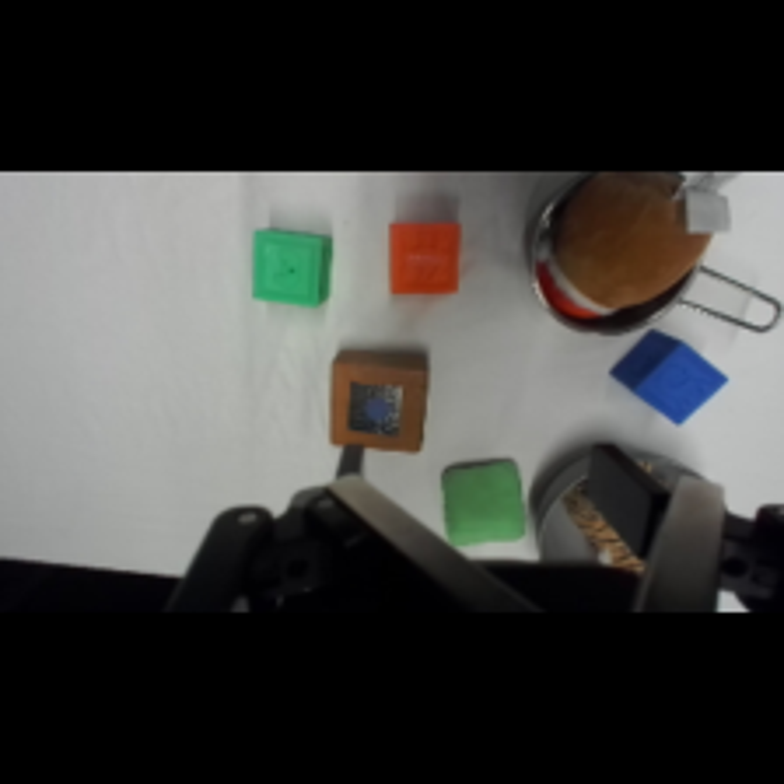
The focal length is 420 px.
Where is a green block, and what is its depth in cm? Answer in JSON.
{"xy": [292, 267], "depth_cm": 35.0}
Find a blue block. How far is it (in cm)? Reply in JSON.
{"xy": [670, 376], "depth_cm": 36.1}
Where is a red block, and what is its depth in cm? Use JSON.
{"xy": [425, 257], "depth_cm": 33.7}
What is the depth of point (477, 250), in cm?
38.2
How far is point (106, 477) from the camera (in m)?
0.48
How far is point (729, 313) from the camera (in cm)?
38.9
